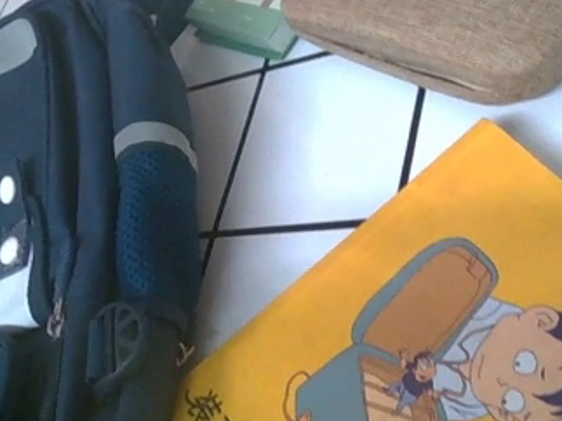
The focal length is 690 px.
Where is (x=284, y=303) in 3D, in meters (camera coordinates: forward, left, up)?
(0.269, -0.001, -0.037)

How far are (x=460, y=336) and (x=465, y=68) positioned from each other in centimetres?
10.0

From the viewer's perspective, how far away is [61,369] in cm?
26.4

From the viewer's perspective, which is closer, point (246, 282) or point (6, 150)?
point (246, 282)

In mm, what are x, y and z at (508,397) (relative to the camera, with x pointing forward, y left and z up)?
(197, -66, -54)

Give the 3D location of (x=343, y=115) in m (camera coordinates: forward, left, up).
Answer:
(0.321, -0.029, 0.043)

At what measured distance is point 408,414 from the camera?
0.213m

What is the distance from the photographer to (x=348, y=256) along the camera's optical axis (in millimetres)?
261

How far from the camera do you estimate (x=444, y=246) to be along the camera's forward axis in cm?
23.7

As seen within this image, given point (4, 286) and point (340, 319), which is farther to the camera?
point (4, 286)

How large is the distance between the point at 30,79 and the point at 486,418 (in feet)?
0.921

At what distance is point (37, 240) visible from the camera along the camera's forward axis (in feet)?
1.028

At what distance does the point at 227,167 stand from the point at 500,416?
0.198 metres

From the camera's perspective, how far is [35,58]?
361 millimetres

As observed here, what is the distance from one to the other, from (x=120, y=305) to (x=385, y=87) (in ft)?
0.501

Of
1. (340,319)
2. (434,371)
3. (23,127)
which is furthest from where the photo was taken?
(23,127)

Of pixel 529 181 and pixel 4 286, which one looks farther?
pixel 4 286

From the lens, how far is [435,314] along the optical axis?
0.226 metres

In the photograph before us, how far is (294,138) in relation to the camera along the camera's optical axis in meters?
0.333

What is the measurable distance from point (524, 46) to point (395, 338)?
0.361ft

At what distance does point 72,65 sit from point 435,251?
211 millimetres

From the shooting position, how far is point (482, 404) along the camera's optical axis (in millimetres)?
201

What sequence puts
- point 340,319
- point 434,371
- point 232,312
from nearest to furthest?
point 434,371, point 340,319, point 232,312
